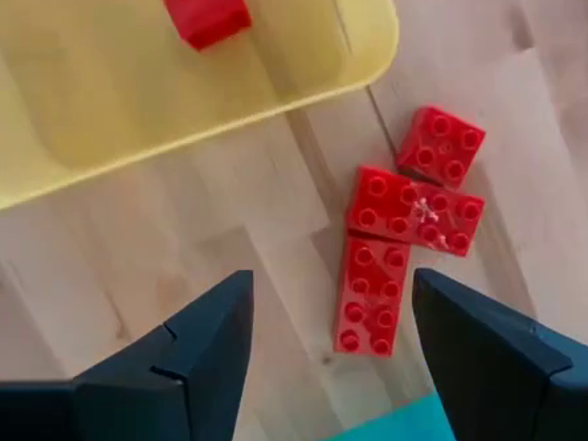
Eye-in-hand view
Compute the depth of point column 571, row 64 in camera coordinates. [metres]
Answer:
0.218 m.
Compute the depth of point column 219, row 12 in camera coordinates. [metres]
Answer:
0.185 m.
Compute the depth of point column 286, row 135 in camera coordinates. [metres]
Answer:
0.226 m.
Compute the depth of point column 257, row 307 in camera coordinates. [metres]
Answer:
0.244 m.
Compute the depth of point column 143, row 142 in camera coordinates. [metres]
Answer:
0.226 m.
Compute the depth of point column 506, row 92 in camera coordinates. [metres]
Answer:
0.221 m.
